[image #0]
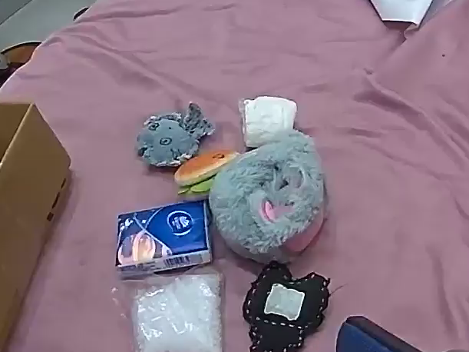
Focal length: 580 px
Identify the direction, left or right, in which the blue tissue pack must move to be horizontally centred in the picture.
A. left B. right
B
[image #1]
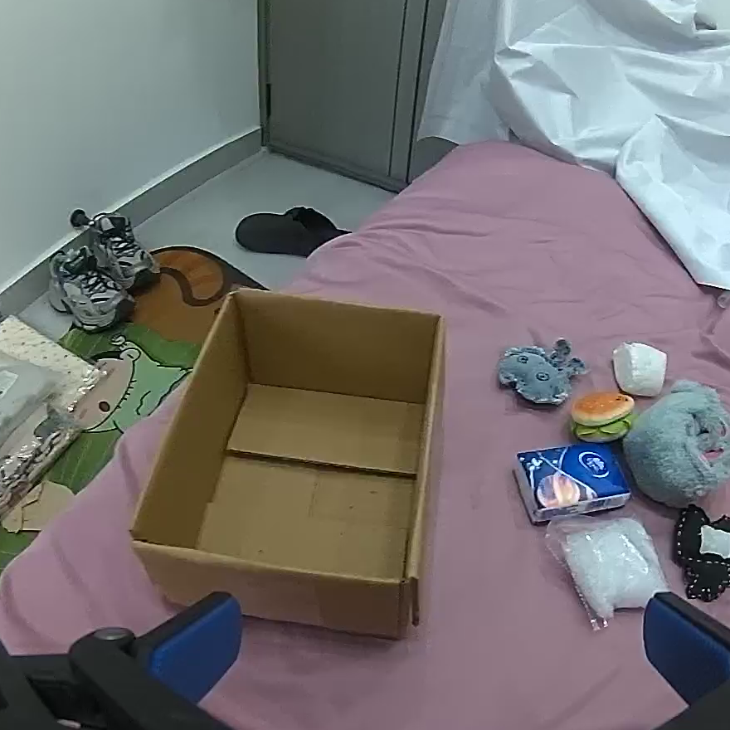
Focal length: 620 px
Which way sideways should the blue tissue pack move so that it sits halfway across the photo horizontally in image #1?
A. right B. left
B
